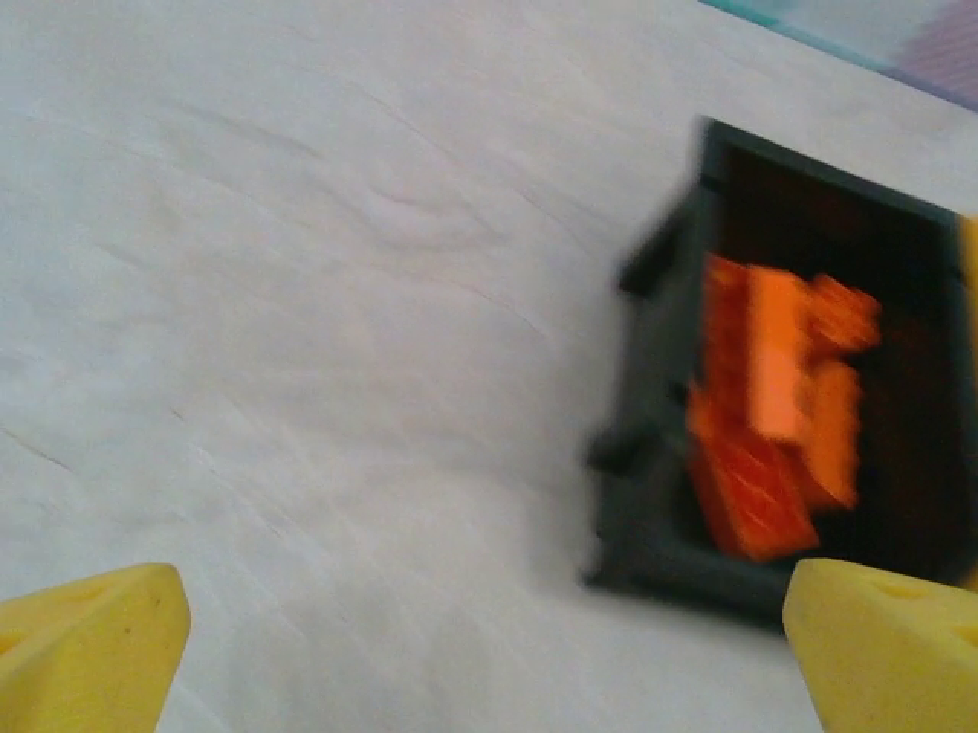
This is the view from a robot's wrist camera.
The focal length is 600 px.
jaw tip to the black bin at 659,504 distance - 11 centimeters
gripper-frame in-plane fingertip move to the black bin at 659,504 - 6 centimeters right / 5 centimeters down
